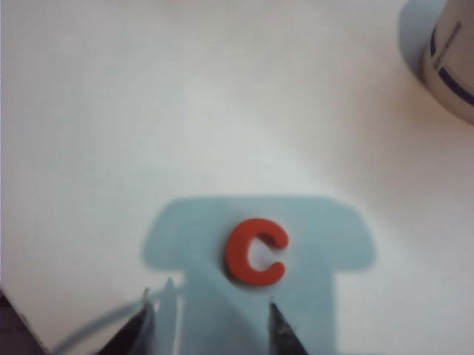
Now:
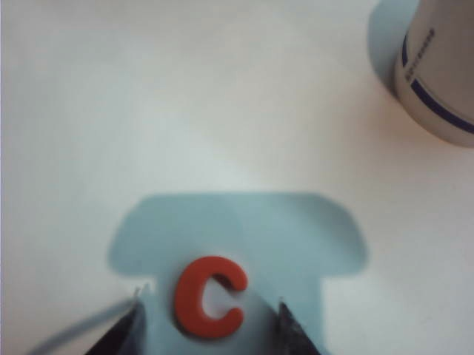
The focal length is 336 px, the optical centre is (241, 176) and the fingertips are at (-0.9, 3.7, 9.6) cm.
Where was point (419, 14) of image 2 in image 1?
[448, 8]
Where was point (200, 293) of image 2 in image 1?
[247, 249]
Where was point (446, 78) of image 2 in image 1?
[470, 65]
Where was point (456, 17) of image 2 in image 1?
out of view
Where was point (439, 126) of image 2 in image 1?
[464, 110]
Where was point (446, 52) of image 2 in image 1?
[471, 42]
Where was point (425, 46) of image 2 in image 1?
[452, 37]
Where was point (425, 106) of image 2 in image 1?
[451, 92]
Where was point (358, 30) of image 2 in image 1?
[389, 24]
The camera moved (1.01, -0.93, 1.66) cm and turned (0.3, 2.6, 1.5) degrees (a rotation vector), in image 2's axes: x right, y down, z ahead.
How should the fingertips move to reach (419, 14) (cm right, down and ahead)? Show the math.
In image 1: (448, 8)
Lens distortion: small
Without the rotation = (448, 8) rotated by (-0.3, -2.6, -1.5) degrees = (423, 9)
Parallax in y = 9 - 14 = -5 px, too small to triangulate
Depth by eye ≈ 9.9 cm
Right of the camera = (x - centre x) * depth / focal length = (419 - 241) * 9.9 / 336 = 5.2 cm
Down from the camera = (y - centre y) * depth / focal length = (14 - 176) * 9.9 / 336 = -4.8 cm
Offset = (right, down, depth) - fingertips = (5.2, -4.8, 9.9) - (-0.9, 3.7, 9.6) = (6.1, -8.5, 0.3) cm
Between the fingers? no
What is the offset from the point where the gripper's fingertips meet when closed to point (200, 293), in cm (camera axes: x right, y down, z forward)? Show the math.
In image 1: (247, 249)
Lens distortion: small
Without the rotation = (247, 249) rotated by (-0.3, -2.6, -1.5) degrees = (234, 251)
Parallax in y = 251 - 293 = -42 px
Pixels from centre = 251 - 176 = 75 px
Depth = (focal length * move down - pixels from centre * move ahead) / parallax = (336 * (-0.93) - 75 * 1.66) / (-42) = (-312.48 - 124.5) / (-42) = -436.98 / (-42) = 10.4 cm
Right of the camera = (x - centre x) * depth / focal length = (200 - 241) * 10.4 / 336 = -1.3 cm
Down from the camera = (y - centre y) * depth / focal length = (293 - 176) * 10.4 / 336 = 3.6 cm
Offset = (right, down, depth) - fingertips = (-1.3, 3.6, 10.4) - (-0.9, 3.7, 9.6) = (-0.4, -0.1, 0.8) cm
Between the fingers? maybe
